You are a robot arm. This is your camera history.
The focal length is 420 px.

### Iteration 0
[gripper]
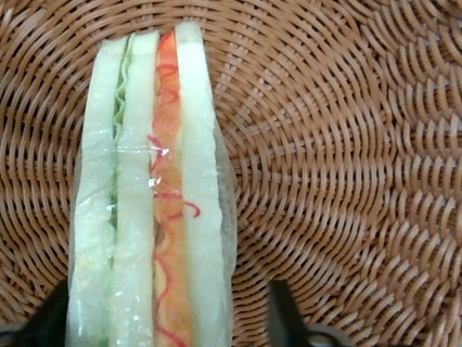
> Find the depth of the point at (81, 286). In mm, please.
about 128 mm

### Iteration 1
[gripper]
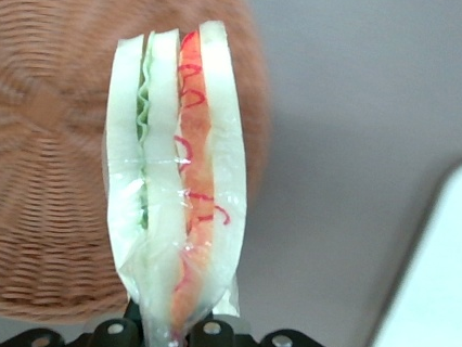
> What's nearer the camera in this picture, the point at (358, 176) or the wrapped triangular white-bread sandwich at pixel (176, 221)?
the wrapped triangular white-bread sandwich at pixel (176, 221)
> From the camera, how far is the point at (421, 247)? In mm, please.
about 342 mm
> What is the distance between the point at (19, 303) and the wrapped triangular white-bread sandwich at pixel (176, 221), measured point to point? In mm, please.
about 224 mm

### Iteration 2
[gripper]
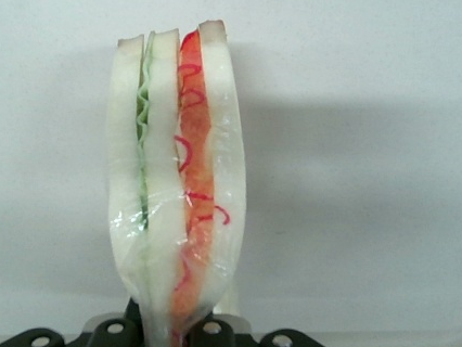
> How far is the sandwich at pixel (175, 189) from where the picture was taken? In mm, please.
about 131 mm
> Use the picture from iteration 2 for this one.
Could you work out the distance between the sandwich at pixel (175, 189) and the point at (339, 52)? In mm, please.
about 141 mm
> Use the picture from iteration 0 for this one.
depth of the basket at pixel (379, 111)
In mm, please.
about 218 mm

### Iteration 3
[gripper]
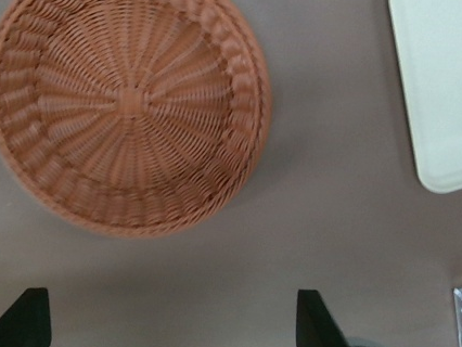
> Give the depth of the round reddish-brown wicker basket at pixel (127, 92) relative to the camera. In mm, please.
about 458 mm
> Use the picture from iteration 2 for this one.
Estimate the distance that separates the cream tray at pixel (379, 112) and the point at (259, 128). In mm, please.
about 67 mm
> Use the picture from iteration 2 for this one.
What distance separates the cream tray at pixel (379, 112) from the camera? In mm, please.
about 239 mm
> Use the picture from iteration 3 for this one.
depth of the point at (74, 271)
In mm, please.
about 546 mm
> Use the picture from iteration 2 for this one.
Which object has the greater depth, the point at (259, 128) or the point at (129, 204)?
the point at (259, 128)
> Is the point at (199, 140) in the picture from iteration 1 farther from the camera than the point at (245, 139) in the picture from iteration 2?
no
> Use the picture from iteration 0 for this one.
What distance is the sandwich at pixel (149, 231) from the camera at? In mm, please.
about 134 mm
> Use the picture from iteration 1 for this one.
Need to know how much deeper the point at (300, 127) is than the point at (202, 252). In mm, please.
about 183 mm
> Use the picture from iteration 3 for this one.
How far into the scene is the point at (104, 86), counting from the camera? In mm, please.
about 455 mm
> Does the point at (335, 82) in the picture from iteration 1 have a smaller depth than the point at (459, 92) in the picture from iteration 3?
yes
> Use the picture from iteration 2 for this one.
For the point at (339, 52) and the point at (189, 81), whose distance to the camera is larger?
the point at (339, 52)
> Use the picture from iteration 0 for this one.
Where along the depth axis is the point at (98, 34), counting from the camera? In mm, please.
about 195 mm
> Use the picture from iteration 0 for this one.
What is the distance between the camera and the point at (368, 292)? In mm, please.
about 229 mm
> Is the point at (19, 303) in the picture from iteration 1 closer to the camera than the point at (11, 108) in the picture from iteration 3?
yes
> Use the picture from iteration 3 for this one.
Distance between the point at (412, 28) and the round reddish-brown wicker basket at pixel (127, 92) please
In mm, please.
about 319 mm
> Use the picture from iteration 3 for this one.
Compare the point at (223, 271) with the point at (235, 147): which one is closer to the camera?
the point at (235, 147)
